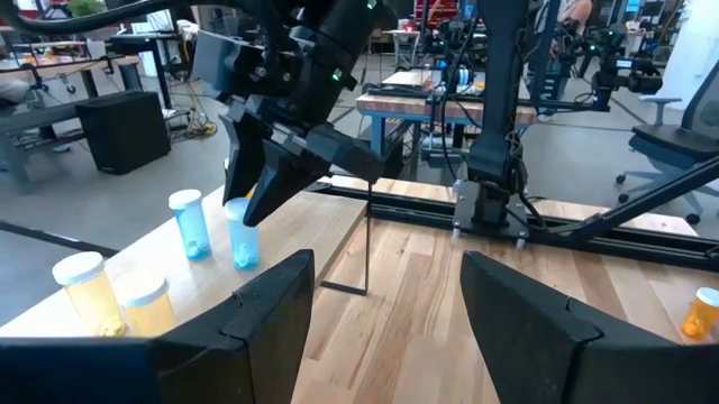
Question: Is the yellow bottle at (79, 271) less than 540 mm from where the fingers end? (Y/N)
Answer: Y

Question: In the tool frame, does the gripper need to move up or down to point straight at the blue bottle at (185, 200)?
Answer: Move down.

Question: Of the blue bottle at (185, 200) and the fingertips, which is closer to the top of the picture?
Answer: The blue bottle at (185, 200) is nearer the top of the picture than the fingertips.

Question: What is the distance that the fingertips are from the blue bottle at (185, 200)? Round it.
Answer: Something like 10 in.

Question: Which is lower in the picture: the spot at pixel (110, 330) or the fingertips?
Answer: In the picture, the spot at pixel (110, 330) appears lower than the fingertips.

